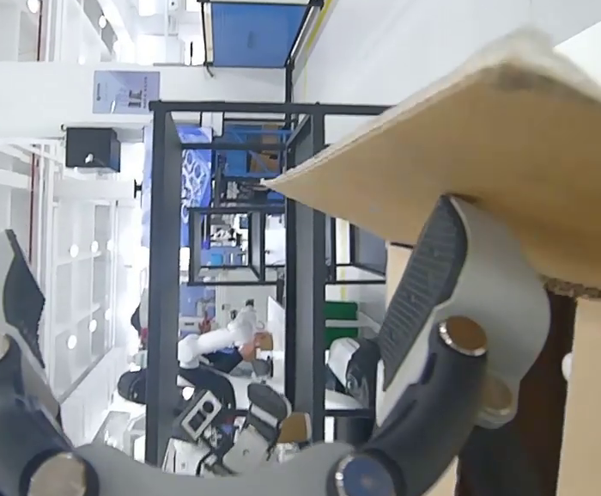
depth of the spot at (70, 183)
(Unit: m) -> 5.297
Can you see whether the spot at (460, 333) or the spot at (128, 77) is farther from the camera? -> spot at (128, 77)
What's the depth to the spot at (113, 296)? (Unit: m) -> 5.867
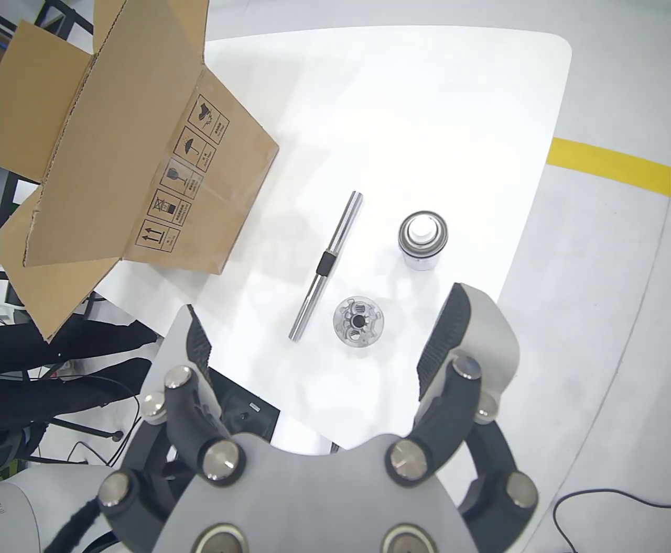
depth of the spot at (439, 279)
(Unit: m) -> 0.314
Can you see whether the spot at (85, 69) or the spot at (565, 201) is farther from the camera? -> spot at (565, 201)
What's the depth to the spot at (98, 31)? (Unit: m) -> 0.333
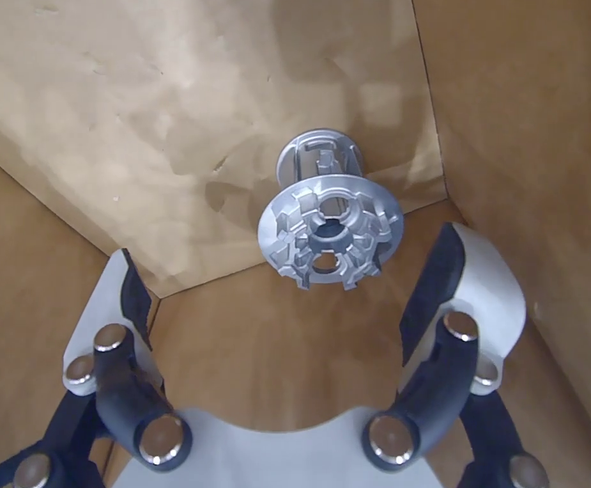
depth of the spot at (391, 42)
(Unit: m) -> 0.121
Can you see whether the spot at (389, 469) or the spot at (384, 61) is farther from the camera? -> spot at (384, 61)
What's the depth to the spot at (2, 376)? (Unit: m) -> 0.141
